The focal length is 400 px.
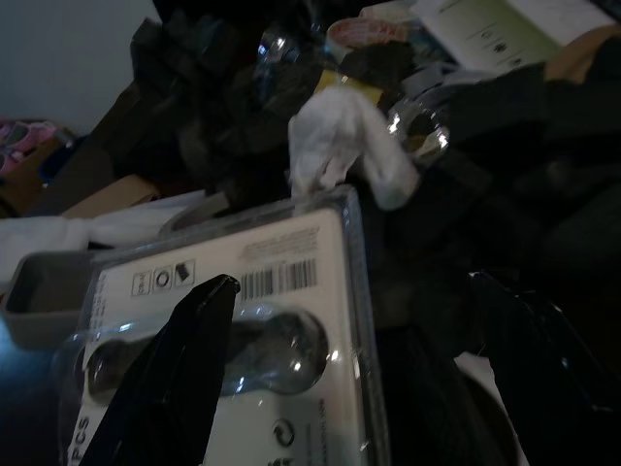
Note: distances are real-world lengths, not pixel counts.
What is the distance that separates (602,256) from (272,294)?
11.3 cm

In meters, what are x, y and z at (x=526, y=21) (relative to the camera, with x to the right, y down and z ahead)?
(0.125, -0.122, 0.235)

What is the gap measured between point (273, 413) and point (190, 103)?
211 millimetres

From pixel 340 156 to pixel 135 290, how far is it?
10.5 centimetres

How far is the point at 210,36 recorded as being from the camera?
11.38 inches

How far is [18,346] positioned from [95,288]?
0.074m

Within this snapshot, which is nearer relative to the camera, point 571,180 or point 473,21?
point 571,180

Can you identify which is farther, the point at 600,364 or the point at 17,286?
the point at 17,286

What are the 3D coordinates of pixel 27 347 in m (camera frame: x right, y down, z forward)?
(-0.152, 0.063, 0.208)

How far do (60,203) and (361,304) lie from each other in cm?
32.0

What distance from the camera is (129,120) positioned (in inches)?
11.91

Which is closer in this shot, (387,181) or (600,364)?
(600,364)

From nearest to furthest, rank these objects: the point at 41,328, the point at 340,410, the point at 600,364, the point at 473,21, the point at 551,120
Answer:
the point at 600,364
the point at 340,410
the point at 551,120
the point at 41,328
the point at 473,21

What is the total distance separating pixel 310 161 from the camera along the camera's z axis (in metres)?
0.188

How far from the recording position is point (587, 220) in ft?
0.425

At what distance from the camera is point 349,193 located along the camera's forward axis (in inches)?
6.02

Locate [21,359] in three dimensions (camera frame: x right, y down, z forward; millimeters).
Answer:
(-153, 69, 206)

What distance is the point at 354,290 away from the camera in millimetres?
128

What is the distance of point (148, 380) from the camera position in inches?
2.75

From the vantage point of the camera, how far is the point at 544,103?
0.467ft

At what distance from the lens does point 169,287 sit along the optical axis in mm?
159

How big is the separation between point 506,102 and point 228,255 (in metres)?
0.119

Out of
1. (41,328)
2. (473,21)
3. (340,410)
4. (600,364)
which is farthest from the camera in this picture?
(473,21)
